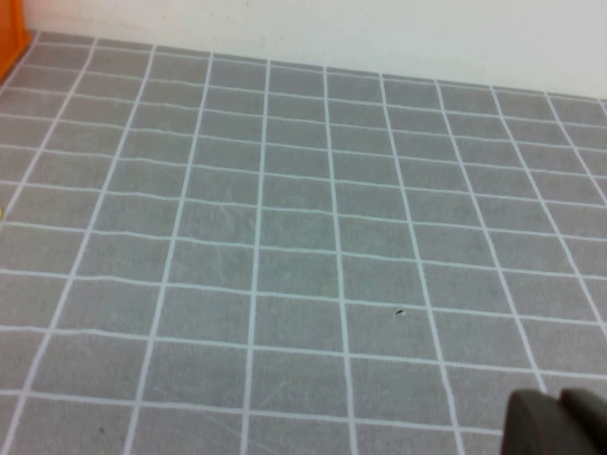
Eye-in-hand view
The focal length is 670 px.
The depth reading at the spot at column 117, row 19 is 62.8 centimeters.
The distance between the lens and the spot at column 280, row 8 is 62.6 centimeters.
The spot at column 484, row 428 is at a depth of 34.2 centimeters.
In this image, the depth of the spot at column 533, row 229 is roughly 48.9 centimeters.
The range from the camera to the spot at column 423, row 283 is 42.4 centimeters.
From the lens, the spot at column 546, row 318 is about 41.5 centimeters away.
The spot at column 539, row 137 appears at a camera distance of 60.2 centimeters.
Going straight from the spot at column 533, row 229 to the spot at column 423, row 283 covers 11.5 centimeters.
